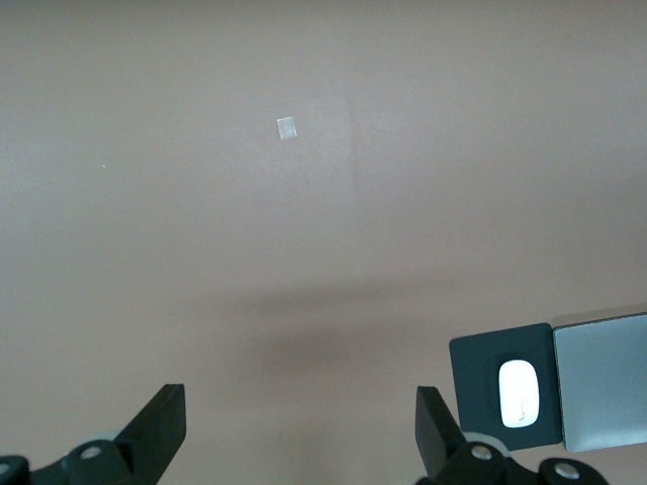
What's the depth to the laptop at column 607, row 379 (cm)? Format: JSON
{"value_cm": 61.3}

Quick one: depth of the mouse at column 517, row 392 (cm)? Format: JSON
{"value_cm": 61.2}

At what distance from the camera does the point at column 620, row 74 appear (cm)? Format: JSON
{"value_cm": 56.5}

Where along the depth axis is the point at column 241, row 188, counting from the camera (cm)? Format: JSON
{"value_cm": 58.6}

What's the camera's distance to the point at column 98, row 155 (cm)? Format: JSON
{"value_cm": 57.9}

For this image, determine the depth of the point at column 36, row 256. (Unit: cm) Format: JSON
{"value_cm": 59.6}

